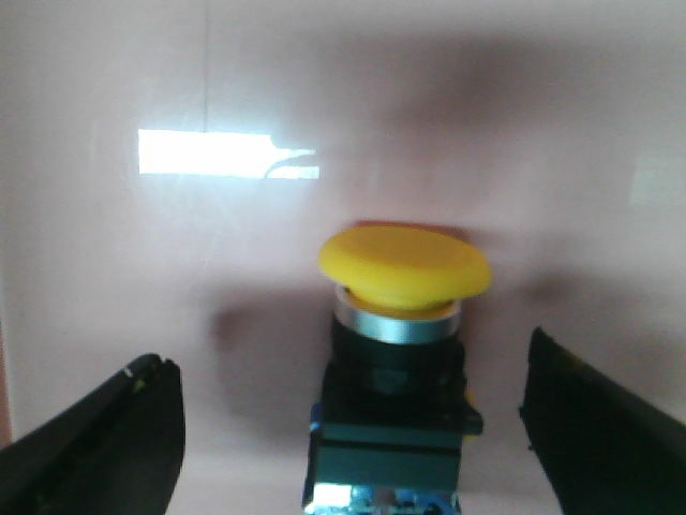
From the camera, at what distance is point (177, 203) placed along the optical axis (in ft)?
0.455

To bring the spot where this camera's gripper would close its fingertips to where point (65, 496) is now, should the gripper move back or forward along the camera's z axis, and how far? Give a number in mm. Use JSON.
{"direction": "back", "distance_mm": 42}

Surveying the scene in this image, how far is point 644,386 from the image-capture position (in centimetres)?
15.0

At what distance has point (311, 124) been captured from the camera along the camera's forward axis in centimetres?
13.4

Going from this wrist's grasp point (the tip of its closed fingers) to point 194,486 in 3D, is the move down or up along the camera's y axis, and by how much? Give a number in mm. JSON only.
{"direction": "down", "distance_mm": 39}

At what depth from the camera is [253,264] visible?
142mm

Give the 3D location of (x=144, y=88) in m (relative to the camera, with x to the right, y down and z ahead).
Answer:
(-0.049, -0.039, 0.132)

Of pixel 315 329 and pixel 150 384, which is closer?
pixel 150 384

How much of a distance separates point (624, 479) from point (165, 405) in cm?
8.3

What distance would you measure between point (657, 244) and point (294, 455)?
116 mm

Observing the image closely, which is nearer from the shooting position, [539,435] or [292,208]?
[539,435]

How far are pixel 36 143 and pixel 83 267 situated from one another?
0.111 ft

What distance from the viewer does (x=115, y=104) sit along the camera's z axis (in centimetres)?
13.3

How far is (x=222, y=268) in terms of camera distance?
14.3cm

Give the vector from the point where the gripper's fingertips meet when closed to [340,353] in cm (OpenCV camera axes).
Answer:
(-0.3, -0.8, 0.2)

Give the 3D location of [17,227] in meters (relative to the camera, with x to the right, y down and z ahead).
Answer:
(-0.085, -0.004, 0.140)

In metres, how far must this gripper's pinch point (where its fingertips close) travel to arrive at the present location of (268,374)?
0.040

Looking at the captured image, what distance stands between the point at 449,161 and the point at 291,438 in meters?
0.090

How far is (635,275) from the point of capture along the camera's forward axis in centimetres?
14.3

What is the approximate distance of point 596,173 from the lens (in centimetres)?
13.6

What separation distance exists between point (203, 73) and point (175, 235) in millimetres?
42

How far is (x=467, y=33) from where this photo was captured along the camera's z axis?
12.9 cm

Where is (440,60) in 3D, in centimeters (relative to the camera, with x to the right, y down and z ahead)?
(2.5, -4.5, 13.0)

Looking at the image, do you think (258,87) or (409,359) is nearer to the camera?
(409,359)

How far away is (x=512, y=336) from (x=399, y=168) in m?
0.056
